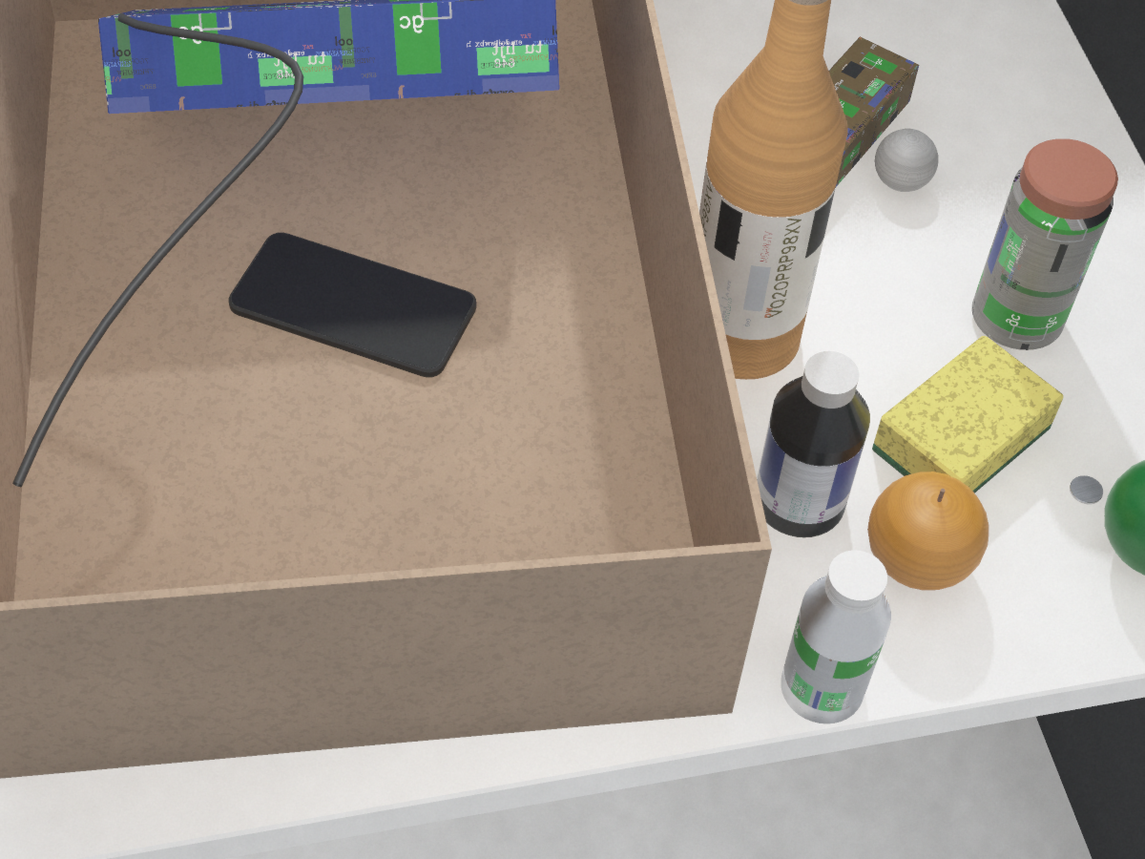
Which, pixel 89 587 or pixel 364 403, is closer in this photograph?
pixel 89 587

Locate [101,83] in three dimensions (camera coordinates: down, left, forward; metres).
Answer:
(-0.243, 0.331, 1.272)

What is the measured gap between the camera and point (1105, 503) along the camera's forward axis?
1.099 m

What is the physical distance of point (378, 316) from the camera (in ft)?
3.764

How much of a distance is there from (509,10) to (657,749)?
454mm

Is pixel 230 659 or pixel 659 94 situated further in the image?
pixel 659 94

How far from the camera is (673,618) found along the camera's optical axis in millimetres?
910

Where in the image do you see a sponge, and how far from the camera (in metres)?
(968,417), 1.090 metres

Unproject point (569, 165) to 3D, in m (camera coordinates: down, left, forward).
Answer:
(-0.181, 0.002, 1.244)

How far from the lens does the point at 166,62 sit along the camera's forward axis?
108.9 centimetres

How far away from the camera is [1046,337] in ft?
3.781

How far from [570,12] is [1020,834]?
2.938ft

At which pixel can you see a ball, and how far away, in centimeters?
(906, 159), 121.3 centimeters

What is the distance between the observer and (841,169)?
123.3cm

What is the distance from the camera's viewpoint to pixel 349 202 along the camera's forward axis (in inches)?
47.83

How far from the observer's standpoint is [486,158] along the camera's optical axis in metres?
1.244

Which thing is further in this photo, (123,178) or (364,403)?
(123,178)

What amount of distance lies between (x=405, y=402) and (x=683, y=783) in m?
0.738

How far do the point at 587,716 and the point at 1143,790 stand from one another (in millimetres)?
778
